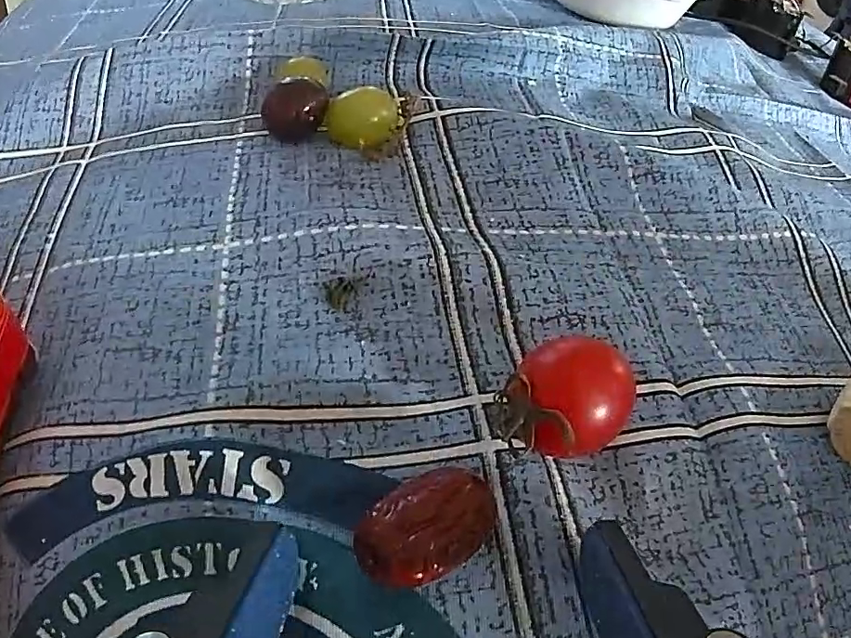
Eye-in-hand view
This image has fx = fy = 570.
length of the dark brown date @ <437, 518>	3.1 cm.
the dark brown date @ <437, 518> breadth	2.1 cm.
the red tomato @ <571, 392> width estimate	2.8 cm.
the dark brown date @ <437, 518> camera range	11.4 cm.
